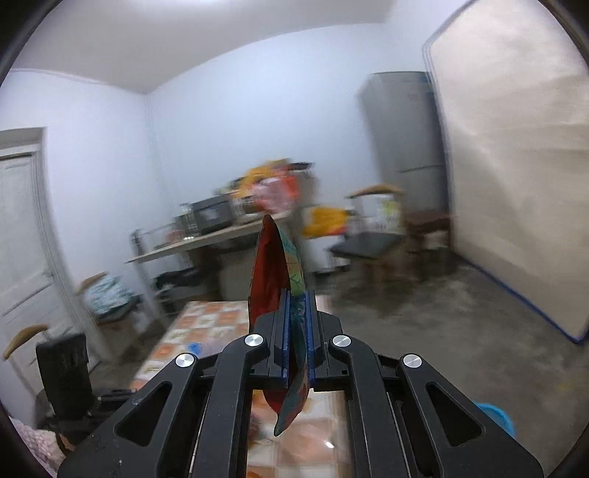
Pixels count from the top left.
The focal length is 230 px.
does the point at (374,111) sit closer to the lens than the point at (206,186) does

yes

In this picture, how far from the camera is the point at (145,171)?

Looks like 2.07 m.

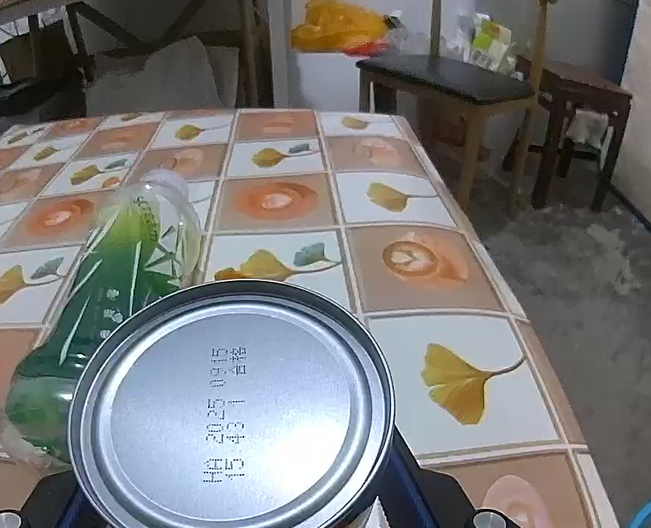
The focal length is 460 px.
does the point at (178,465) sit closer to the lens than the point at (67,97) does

yes

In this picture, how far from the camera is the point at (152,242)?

Looks like 0.22 m.

